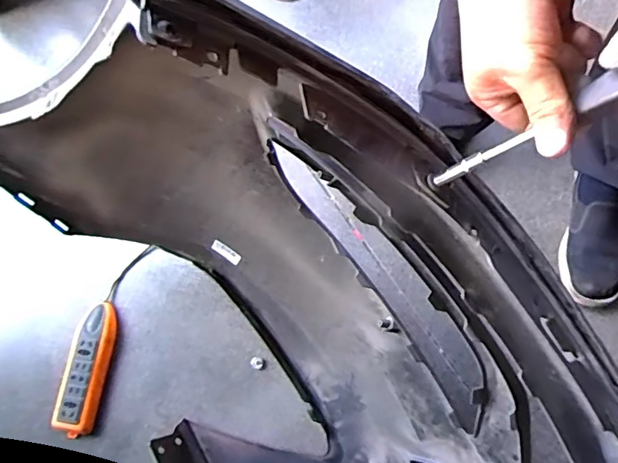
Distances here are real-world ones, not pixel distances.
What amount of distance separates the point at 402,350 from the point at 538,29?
490 mm

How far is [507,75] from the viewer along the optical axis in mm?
338

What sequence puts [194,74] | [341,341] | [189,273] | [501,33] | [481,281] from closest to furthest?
[501,33]
[194,74]
[481,281]
[341,341]
[189,273]

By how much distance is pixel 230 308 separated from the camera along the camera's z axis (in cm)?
92.6

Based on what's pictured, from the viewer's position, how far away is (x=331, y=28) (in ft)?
3.477

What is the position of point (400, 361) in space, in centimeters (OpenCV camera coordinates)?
(13.1, 18.6, 71.6)

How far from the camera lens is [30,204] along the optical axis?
2.637 ft

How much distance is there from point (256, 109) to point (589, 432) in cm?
52.3

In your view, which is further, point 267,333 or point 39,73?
point 39,73

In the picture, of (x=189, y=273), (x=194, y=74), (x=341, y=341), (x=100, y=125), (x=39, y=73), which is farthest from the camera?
(x=39, y=73)

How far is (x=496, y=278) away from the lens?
569 millimetres

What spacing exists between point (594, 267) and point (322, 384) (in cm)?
47.6

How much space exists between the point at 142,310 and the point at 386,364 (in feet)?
1.607

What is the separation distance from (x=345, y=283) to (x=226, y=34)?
427mm

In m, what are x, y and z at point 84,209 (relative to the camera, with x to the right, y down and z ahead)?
(-0.366, -0.036, 0.813)

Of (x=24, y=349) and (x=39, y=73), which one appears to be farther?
(x=39, y=73)

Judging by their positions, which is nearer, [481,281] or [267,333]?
[481,281]

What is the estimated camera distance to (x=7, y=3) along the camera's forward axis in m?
1.221

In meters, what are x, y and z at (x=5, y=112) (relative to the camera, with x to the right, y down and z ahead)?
(-0.367, -0.144, 0.602)

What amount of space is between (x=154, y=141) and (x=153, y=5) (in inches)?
12.89

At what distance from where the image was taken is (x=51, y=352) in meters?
0.967

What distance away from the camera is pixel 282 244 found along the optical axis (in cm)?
74.9

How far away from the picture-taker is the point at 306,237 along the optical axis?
71.1 cm
